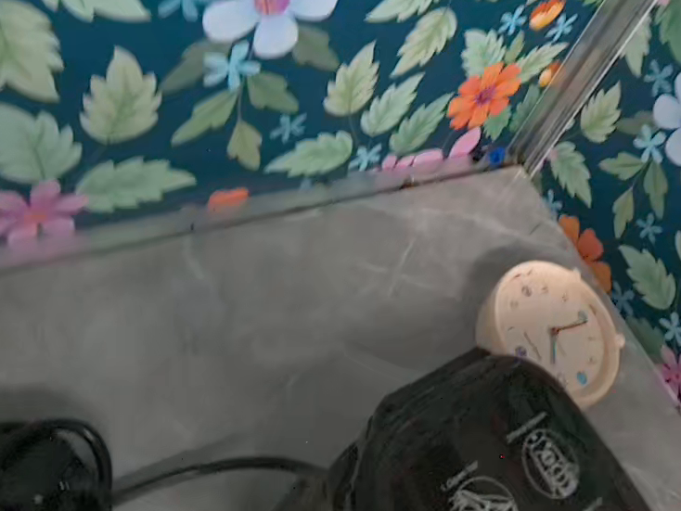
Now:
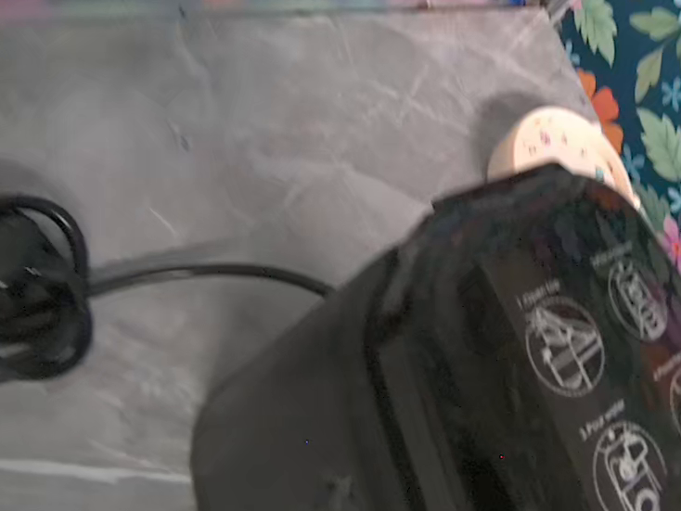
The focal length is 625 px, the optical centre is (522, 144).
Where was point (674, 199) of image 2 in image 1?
[666, 328]
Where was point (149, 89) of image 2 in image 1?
[164, 303]
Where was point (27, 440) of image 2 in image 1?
out of view
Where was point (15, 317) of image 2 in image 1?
out of view
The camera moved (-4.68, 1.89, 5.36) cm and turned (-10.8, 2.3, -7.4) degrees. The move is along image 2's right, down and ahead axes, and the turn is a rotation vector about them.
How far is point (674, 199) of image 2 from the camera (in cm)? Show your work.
Match in image 1: (666, 328)
Lens distortion: small, but non-square pixels can throw off triangulation
Depth ≈ 64.7 cm
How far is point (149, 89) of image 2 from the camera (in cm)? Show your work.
Match in image 1: (164, 303)
Lens distortion: small, but non-square pixels can throw off triangulation
Depth ≈ 37.7 cm
